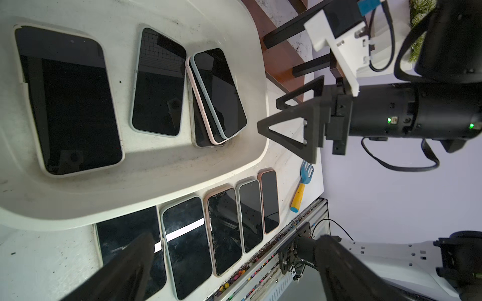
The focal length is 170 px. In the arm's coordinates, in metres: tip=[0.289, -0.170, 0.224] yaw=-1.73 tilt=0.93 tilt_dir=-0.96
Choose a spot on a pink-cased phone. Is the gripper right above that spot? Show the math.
Pink-cased phone: at (188, 67)
Going straight down, the gripper lands at: (157, 208)
Error right in the image: about 0.056 m
Error up in the image: about 0.200 m
Image right, in the arm's axes = (cos(yaw), sin(yaw)) = (cos(-1.73), sin(-1.73)) = (-0.159, -0.987)
Image up, in the arm's axes = (-sin(yaw), cos(yaw)) = (0.987, -0.159)
Move = error right * image right + error up * image up = 0.056 * (-0.159, -0.987) + 0.200 * (0.987, -0.159) = (0.188, -0.087) m
New position = tip + move = (0.289, -0.170) + (0.188, -0.087) = (0.477, -0.257) m
Distance to move = sqrt(0.188^2 + (-0.087)^2) = 0.207 m
Lined up (within 0.02 m)? 0.207 >= 0.02, so no
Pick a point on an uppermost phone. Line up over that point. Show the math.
Uppermost phone: at (208, 62)
Going straight down, the gripper lands at: (157, 208)
Error right in the image: about 0.086 m
Error up in the image: about 0.215 m
Image right, in the arm's axes = (cos(yaw), sin(yaw)) = (cos(-1.73), sin(-1.73)) = (-0.159, -0.987)
Image up, in the arm's axes = (-sin(yaw), cos(yaw)) = (0.987, -0.159)
Move = error right * image right + error up * image up = 0.086 * (-0.159, -0.987) + 0.215 * (0.987, -0.159) = (0.199, -0.119) m
New position = tip + move = (0.289, -0.170) + (0.199, -0.119) = (0.488, -0.289) m
Distance to move = sqrt(0.199^2 + (-0.119)^2) = 0.232 m
Lined up before the move (within 0.02 m)? 0.232 >= 0.02, so no
